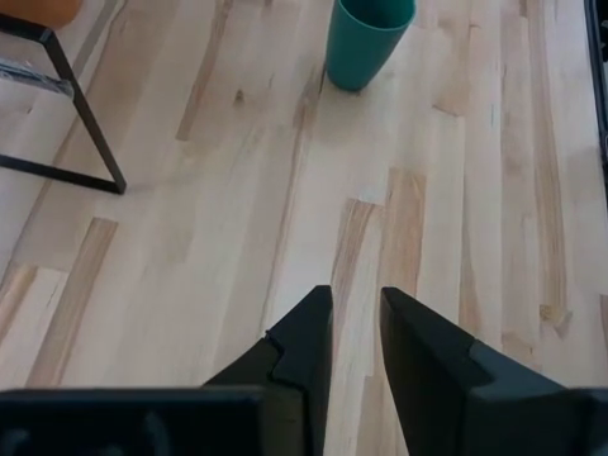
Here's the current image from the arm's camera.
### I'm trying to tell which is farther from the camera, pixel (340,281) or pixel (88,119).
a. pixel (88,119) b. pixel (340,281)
b. pixel (340,281)

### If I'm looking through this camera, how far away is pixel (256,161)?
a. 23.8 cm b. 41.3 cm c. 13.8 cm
b. 41.3 cm

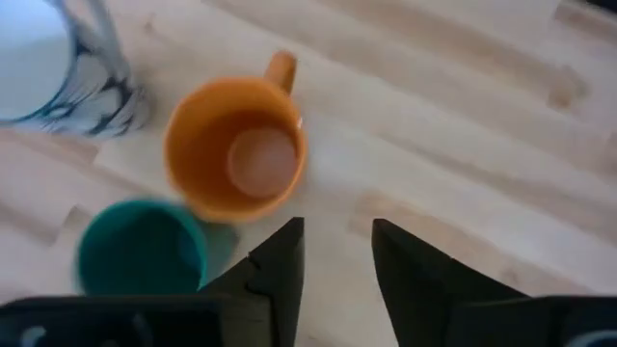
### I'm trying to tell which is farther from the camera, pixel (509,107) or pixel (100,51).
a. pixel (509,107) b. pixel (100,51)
a. pixel (509,107)

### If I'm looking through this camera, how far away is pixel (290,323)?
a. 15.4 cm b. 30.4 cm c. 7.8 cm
c. 7.8 cm

